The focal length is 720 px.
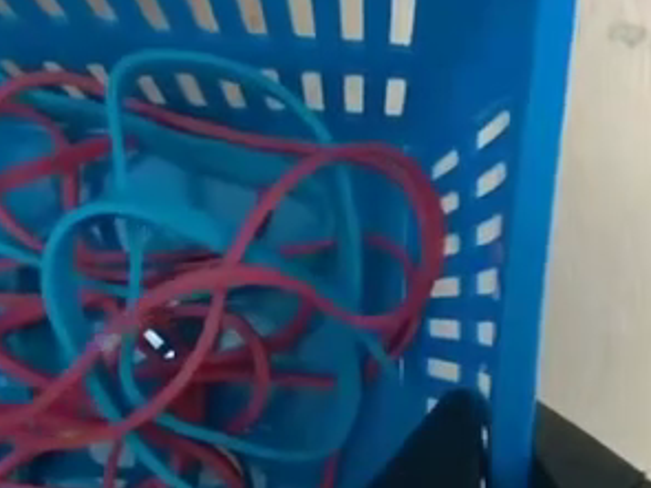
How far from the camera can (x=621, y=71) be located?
137mm

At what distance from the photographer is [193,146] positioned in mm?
135

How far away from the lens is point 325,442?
0.431ft

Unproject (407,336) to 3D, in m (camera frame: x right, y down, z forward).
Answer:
(0.015, 0.017, 0.129)

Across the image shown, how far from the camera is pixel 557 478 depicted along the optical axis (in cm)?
7.1

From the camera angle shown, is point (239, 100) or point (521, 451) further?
point (239, 100)

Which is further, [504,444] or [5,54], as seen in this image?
[5,54]

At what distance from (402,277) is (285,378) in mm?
28

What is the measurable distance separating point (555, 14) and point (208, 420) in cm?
9.3

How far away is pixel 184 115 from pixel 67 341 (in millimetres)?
44

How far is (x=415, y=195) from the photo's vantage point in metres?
0.127

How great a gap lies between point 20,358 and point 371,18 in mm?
90

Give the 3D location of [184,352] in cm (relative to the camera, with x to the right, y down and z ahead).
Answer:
(-2.5, 2.0, 13.1)

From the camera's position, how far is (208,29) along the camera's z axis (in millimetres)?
114

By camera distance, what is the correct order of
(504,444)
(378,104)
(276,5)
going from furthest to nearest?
(378,104) → (276,5) → (504,444)

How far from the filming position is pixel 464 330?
108mm

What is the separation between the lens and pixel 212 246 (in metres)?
0.130
